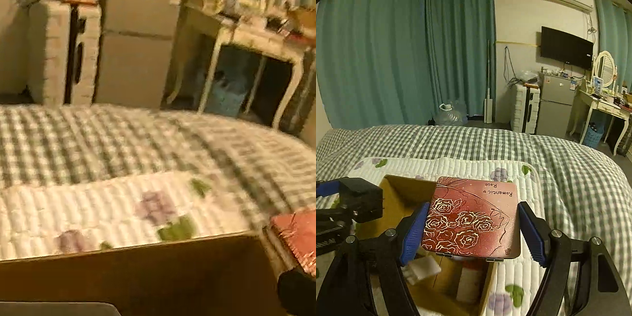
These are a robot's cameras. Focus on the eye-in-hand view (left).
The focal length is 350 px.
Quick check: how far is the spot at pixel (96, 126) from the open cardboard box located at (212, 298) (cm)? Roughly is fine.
28
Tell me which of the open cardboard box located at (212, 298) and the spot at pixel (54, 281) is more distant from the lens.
open cardboard box located at (212, 298)
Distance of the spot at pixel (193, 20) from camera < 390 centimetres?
Yes
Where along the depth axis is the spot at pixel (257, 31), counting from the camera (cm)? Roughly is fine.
191
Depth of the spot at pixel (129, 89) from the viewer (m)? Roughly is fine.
1.90
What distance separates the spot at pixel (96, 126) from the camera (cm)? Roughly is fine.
47
